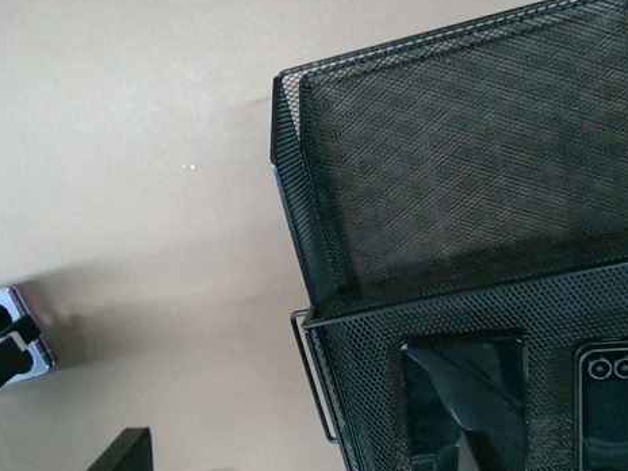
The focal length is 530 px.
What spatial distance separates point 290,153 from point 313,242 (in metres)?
0.056

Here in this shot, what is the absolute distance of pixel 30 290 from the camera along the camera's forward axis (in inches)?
19.10

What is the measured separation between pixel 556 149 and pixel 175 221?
30.8 centimetres

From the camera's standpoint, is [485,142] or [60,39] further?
[60,39]

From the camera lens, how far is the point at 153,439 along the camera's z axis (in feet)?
1.652

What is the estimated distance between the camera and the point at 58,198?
458 millimetres

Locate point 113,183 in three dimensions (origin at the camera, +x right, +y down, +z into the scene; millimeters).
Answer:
(-166, -43, 446)

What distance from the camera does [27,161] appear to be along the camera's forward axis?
454 millimetres

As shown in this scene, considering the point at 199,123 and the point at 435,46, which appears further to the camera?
the point at 199,123

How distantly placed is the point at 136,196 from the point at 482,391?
31.3cm

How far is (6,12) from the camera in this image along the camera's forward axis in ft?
1.401

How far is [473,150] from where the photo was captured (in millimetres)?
391

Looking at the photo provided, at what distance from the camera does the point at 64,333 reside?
0.491 meters

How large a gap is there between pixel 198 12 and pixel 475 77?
0.694ft

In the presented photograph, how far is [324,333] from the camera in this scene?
0.301 meters

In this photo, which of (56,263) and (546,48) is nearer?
(546,48)

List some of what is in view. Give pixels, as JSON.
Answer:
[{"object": "mesh basket", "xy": [316, 252]}]

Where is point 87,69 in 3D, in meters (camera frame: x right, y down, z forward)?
(-0.178, -0.130, 0.426)
